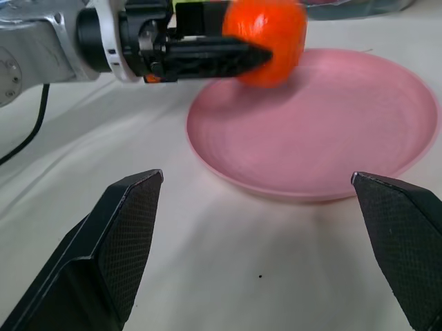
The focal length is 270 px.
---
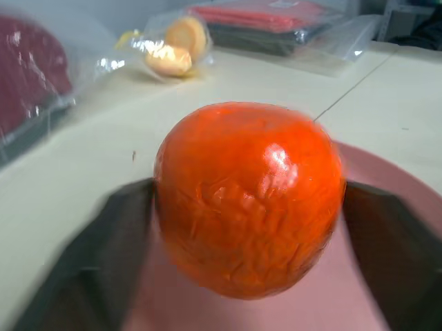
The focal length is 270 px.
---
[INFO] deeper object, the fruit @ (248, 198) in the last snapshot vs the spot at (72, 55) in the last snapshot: spot at (72, 55) in the last snapshot
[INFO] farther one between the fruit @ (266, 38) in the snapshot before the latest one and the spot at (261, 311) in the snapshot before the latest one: fruit @ (266, 38) in the snapshot before the latest one
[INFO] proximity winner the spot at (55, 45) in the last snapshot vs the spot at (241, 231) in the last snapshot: spot at (241, 231) in the last snapshot
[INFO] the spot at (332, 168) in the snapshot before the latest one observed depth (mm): 199
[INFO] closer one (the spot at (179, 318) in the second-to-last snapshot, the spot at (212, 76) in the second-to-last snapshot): spot at (179, 318) in the second-to-last snapshot
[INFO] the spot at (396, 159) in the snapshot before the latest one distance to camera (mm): 193
